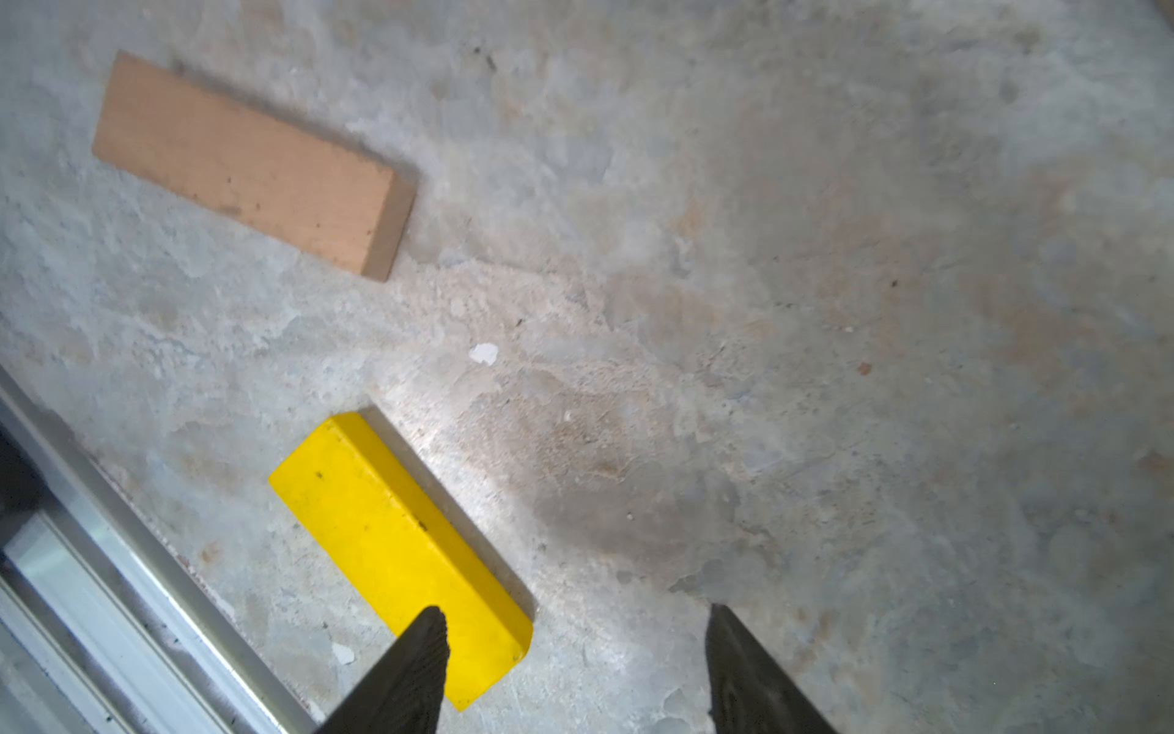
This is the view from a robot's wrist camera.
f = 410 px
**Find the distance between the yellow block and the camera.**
That's 12.4 cm.

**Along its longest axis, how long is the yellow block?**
It's 8.9 cm long.

